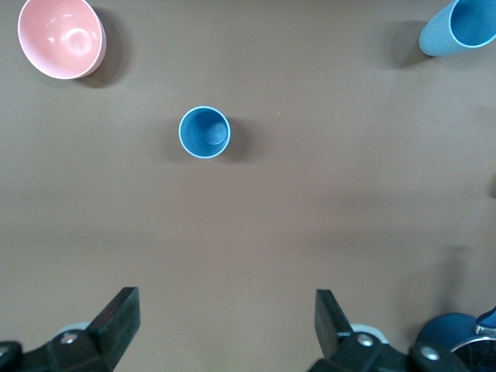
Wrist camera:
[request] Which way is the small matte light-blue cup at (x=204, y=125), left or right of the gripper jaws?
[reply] Left.
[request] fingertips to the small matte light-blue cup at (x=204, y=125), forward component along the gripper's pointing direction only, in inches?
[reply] 15.9 in.
